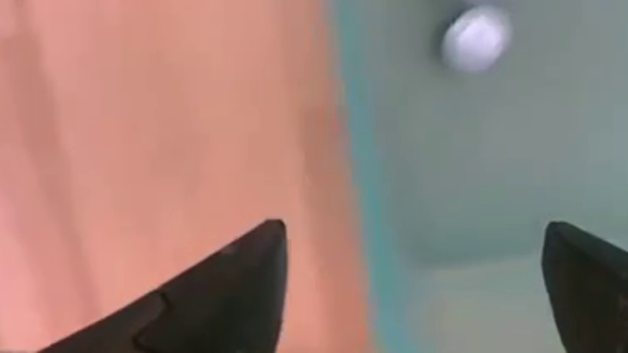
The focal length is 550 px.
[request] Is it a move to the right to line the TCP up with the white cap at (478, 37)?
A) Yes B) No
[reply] A
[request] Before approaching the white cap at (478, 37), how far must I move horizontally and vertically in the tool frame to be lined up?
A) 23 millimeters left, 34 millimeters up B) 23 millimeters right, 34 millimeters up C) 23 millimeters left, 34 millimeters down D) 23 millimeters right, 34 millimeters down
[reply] B
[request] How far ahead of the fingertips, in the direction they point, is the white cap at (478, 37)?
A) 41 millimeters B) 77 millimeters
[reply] B
